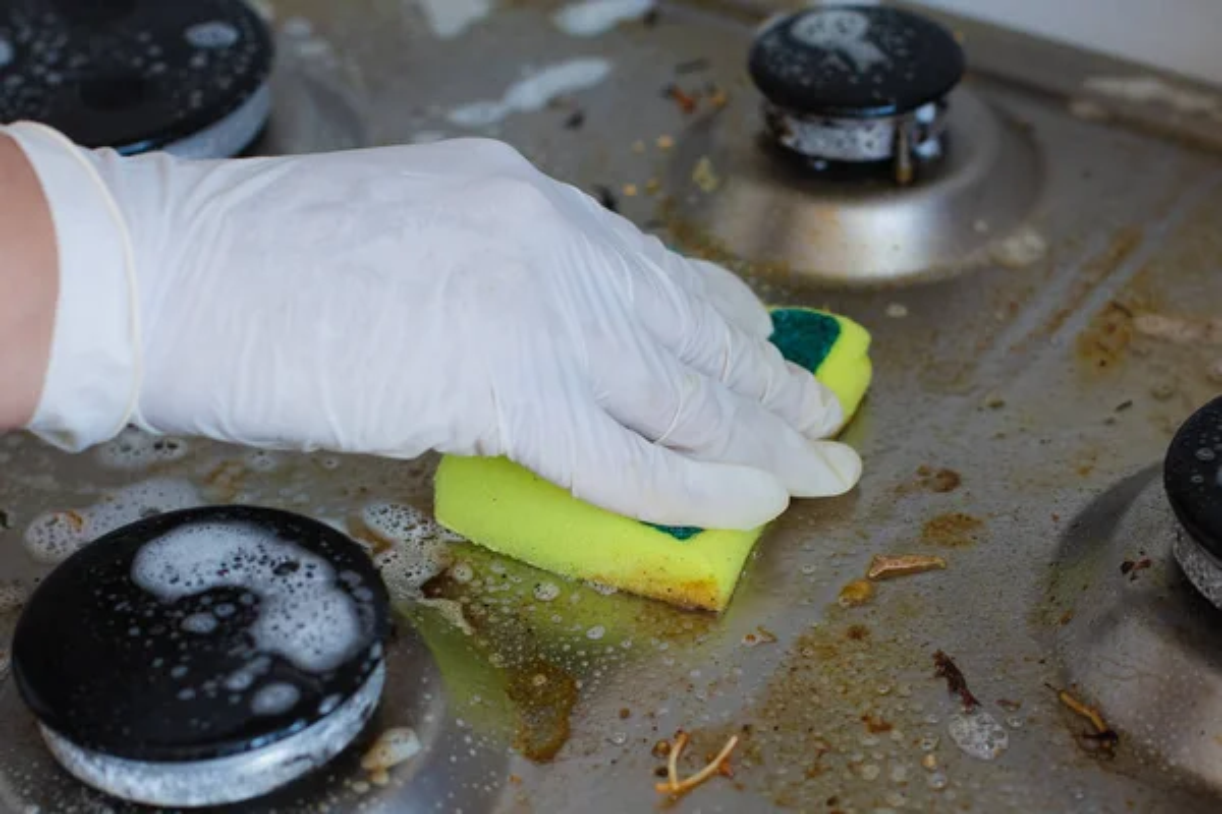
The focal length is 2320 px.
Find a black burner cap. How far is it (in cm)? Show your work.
Position in the image: (196, 633)
Opposite edges: (13, 674), (383, 597)
Apparent size = sqrt((383 - 13)^2 + (674 - 597)^2) = 378 px
Physical size: about 7.3 cm
Depth = focal length * physical size / apparent size = 2320 * 7.3 / 378 = 44.8 cm
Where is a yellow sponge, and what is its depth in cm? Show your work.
Position in the image: (624, 540)
Opposite edges: (510, 556), (868, 385)
Apparent size = sqrt((868 - 510)^2 + (556 - 385)^2) = 397 px
Physical size: about 8.6 cm
Depth = focal length * physical size / apparent size = 2320 * 8.6 / 397 = 50.3 cm
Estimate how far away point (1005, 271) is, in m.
0.593
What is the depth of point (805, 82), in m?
0.590
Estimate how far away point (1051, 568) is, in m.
0.503
